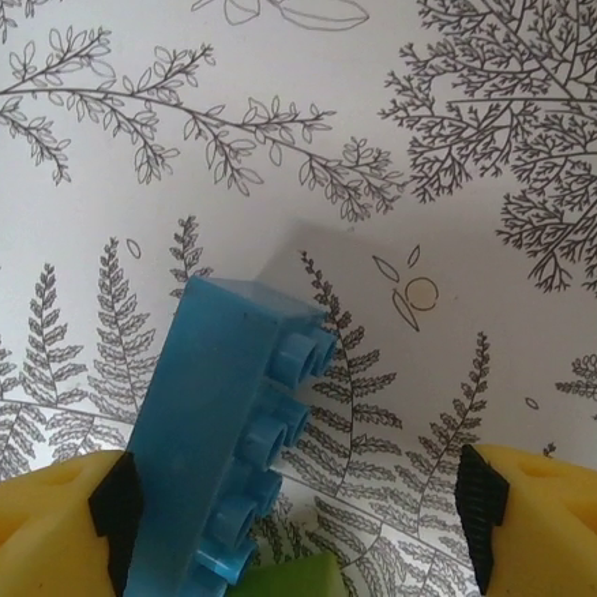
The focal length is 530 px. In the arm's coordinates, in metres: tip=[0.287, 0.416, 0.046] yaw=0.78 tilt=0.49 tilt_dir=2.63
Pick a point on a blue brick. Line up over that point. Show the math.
Blue brick: at (220, 413)
Where the gripper would land: (315, 429)
Gap right in the image: about -0.012 m
Gap up in the image: about 0.011 m
Image right, in the arm's axes = (cos(yaw), sin(yaw)) = (cos(0.78), sin(0.78)) = (0.711, 0.703)
Image up, in the arm's axes = (-sin(yaw), cos(yaw)) = (-0.703, 0.711)
Move = gap right * image right + gap up * image up = -0.012 * (0.711, 0.703) + 0.011 * (-0.703, 0.711) = (-0.016, -0.001) m
New position = tip + move = (0.287, 0.416) + (-0.016, -0.001) = (0.271, 0.415) m
Length of the move = sqrt((-0.016)^2 + (-0.001)^2) = 0.016 m
Lined up already (within 0.02 m)? 0.016 < 0.02, so yes
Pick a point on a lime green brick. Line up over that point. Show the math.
Lime green brick: at (312, 573)
Where the gripper would land: (315, 429)
Gap right in the image: about 0.000 m
Gap up in the image: about -0.031 m
Image right, in the arm's axes = (cos(yaw), sin(yaw)) = (cos(0.78), sin(0.78)) = (0.711, 0.703)
Image up, in the arm's axes = (-sin(yaw), cos(yaw)) = (-0.703, 0.711)
Move = gap right * image right + gap up * image up = 0.000 * (0.711, 0.703) + (-0.031) * (-0.703, 0.711) = (0.022, -0.022) m
New position = tip + move = (0.287, 0.416) + (0.022, -0.022) = (0.309, 0.394) m
Length of the move = sqrt(0.022^2 + (-0.022)^2) = 0.031 m
Lined up already (within 0.02 m)? 0.031 >= 0.02, so no
